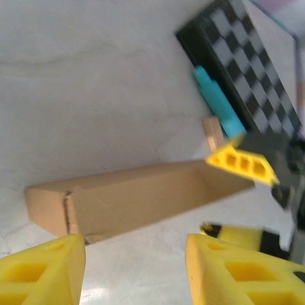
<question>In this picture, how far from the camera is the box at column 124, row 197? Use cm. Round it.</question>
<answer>Roughly 19 centimetres.</answer>
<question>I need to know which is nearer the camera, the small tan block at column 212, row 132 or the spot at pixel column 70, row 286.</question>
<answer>Pretty sure it's the spot at pixel column 70, row 286.</answer>
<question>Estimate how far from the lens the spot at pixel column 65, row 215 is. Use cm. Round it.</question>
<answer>Looks like 17 centimetres.</answer>
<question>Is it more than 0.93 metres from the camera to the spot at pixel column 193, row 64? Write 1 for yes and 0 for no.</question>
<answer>0</answer>
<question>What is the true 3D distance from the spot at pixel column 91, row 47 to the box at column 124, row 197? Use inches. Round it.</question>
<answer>They're about 10 inches apart.</answer>
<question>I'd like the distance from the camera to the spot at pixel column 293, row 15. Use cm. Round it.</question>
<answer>Roughly 71 centimetres from the viewpoint.</answer>
